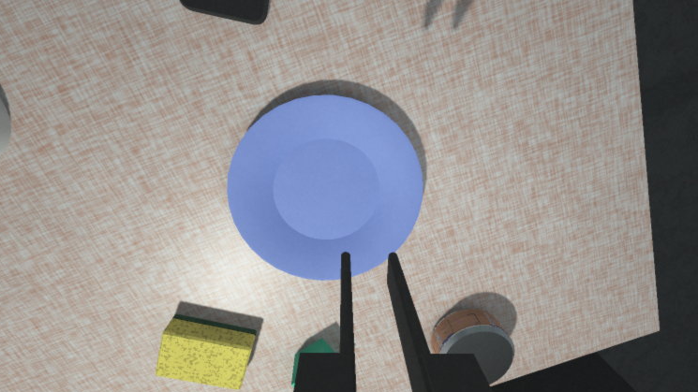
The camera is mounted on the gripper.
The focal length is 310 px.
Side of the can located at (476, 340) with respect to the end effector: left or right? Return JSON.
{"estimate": "right"}
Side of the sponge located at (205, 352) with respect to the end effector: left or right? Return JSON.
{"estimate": "left"}
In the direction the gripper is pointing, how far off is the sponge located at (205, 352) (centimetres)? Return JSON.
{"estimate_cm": 13.6}
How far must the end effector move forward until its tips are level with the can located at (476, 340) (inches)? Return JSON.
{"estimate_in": 5.6}
